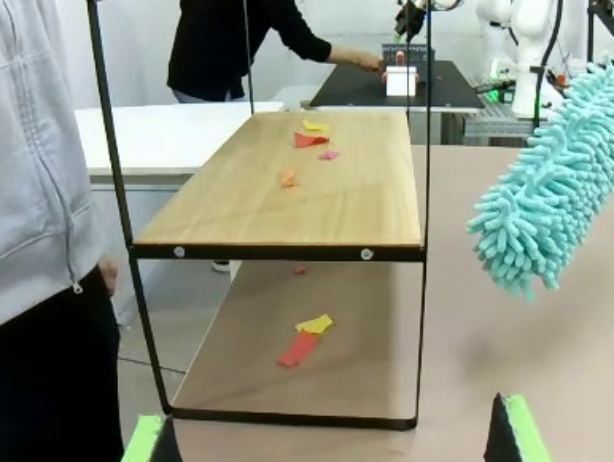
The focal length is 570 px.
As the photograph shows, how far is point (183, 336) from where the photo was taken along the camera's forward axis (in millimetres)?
1983

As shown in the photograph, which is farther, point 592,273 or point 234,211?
point 592,273

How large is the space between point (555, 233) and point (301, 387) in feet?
0.81

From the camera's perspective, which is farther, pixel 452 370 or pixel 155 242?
pixel 452 370

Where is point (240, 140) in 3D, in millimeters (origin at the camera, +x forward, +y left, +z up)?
(604, 70, 96)

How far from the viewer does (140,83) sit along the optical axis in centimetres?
250.1

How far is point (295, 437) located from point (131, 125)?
1.19 meters

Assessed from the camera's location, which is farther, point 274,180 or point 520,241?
point 274,180

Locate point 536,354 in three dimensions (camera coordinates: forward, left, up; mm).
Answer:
(499, -215, -113)

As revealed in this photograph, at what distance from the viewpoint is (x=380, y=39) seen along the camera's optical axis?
11.040ft

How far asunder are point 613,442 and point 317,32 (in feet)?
10.85

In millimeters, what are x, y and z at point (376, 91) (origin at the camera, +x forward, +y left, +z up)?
(2079, -256, 518)

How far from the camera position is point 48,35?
608mm

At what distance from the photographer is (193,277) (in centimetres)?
238.7

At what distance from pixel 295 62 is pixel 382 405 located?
10.376 feet

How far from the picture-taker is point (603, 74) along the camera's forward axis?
487mm

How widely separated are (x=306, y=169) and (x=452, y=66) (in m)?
2.27

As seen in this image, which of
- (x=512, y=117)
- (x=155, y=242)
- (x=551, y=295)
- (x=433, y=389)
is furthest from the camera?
(x=512, y=117)

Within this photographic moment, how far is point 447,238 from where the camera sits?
73.3 centimetres

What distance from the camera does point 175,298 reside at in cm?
223.0

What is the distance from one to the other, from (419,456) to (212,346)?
0.23m

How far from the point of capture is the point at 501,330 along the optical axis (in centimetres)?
53.9

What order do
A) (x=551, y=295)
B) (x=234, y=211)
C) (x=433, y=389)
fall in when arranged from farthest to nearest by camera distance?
(x=551, y=295), (x=433, y=389), (x=234, y=211)
